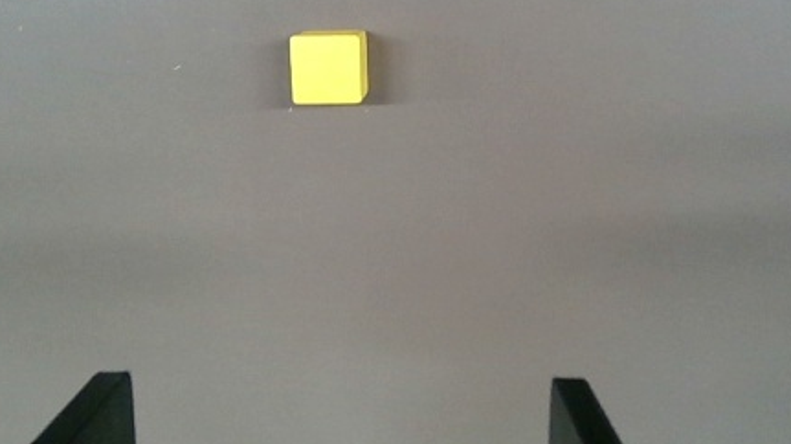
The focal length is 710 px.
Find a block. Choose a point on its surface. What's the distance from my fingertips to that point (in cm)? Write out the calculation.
Where the fingertips would meet: at (348, 395), depth ≈ 16.4 cm
Block: at (327, 68), depth ≈ 50.5 cm
Ahead = object depth - fingertip depth = 50.5 - 16.4 = 34.1 cm
Right of the fingertips ≈ -3.7 cm
Down from the fingertips ≈ -10.8 cm
Straight-line distance = sqrt(ahead^2 + right^2 + down^2) = sqrt(34.1^2 + (-3.7)^2 + (-10.8)^2) = 36.0 cm
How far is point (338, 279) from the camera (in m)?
0.59
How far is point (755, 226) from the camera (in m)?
0.56
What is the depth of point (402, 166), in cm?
56.7
